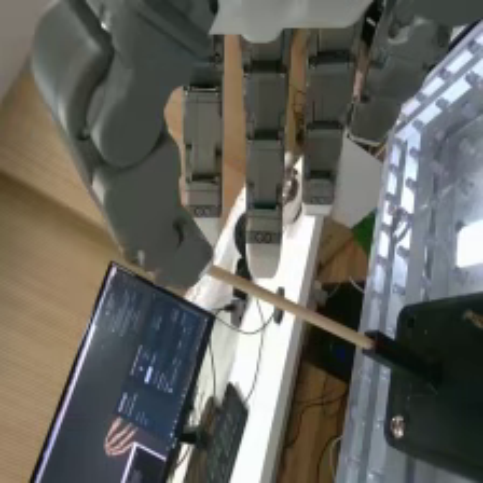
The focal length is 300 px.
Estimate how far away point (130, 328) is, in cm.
82.9
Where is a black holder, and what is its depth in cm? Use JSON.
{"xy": [434, 402], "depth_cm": 16.4}
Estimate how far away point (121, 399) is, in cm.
79.8
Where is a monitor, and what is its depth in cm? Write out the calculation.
Position in the image: (123, 410)
Edges: (72, 372), (188, 414)
Size in the image = √((188 − 72)² + (414 − 372)²) = 123 px
Physical size ≈ 32.6 cm
Depth = focal length × physical size / size in the image = 300 × 32.6 / 123 = 79.5 cm
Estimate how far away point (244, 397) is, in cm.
66.1
